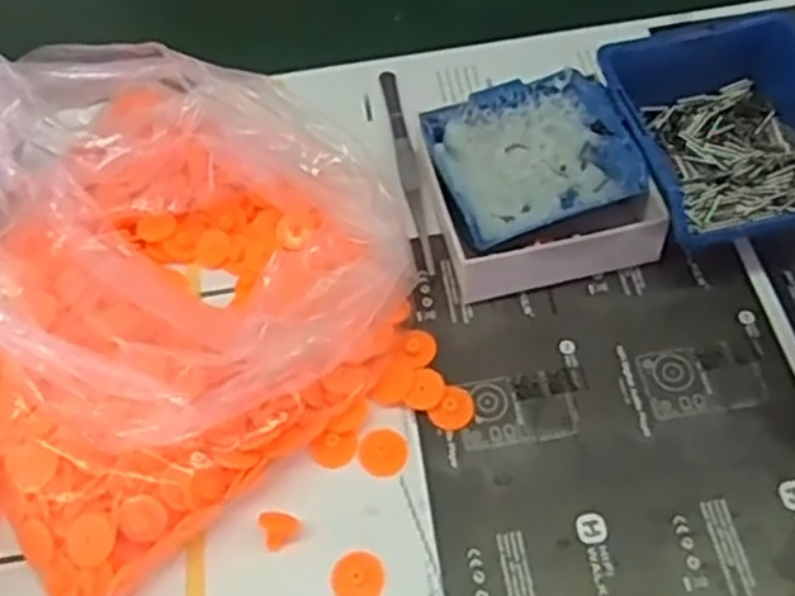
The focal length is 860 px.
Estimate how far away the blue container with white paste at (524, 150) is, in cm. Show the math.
Edge pixels: (442, 187), (622, 120)
Real size ≈ 10.5 cm
Size in pixels = sqrt((622 - 442)^2 + (187 - 120)^2) = 192 px
Distance from the camera = focal length * real size / size in pixels = 860 * 10.5 / 192 = 47.0 cm
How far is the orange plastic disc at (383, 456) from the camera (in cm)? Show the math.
Edge pixels: (358, 453), (409, 453)
Real size ≈ 2.4 cm
Size in pixels = 409 - 358 = 51 px
Distance from the camera = focal length * real size / size in pixels = 860 * 2.4 / 51 = 40.5 cm
